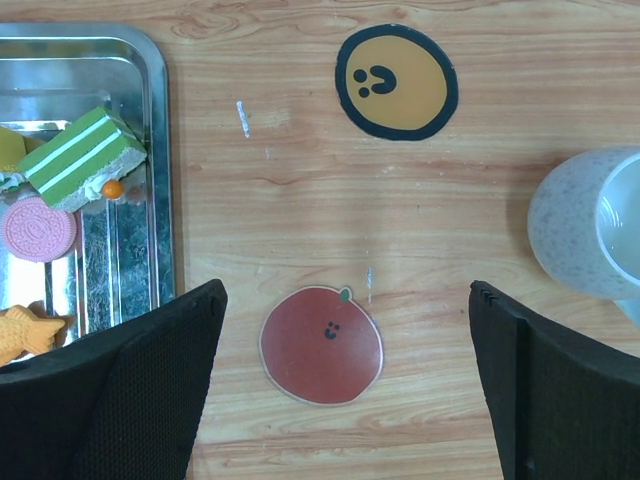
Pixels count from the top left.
Query: remaining gripper advance to the white mug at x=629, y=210?
Result: approx. 0.126 meters
Query: Checking alignment with the red apple coaster at x=320, y=337: does the arm go left or right?
Result: left
Query: You're trying to reach the white mug. Move left or right?
Result: right
Query: Are you pointing at the yellow smiley coaster at x=396, y=77 closely enough that the miss is under 0.02 meters? Reply YES or NO.
Result: NO
Query: Distance from the jaw tips to the red apple coaster at x=320, y=337 along the approach axis?
Result: approx. 0.061 meters
Query: Going 0.09 meters along the direction the fingers point: short of the yellow smiley coaster at x=396, y=77 still? Reply YES or NO.
Result: YES
